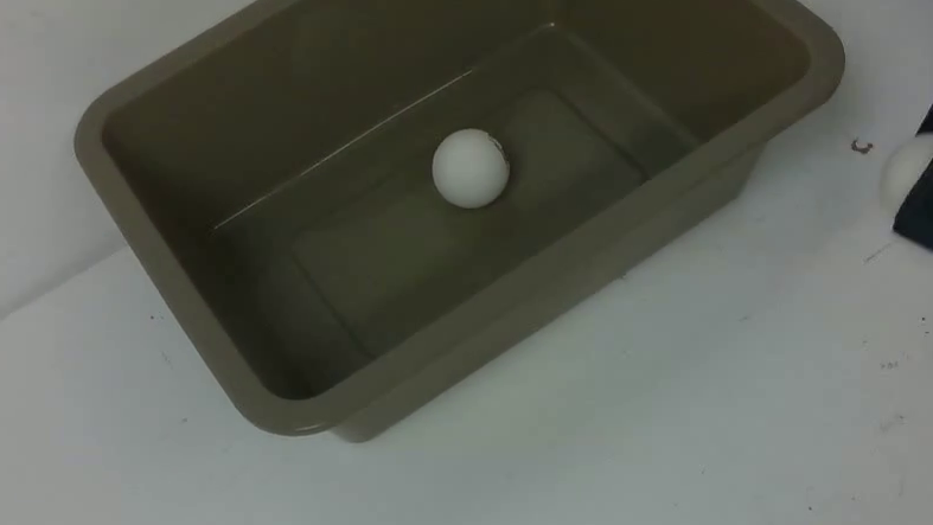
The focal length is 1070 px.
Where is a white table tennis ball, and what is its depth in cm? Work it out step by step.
Position in the image: (468, 157)
Endpoints: (471, 129), (471, 209)
Apparent span = 209 − 129 = 80 px
Physical span ≈ 4.0 cm
Depth = focal length × physical span / apparent span = 1070 × 4.0 / 80 = 53.5 cm
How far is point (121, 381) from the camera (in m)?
0.547
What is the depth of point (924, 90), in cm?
56.3
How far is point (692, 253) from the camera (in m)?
0.533
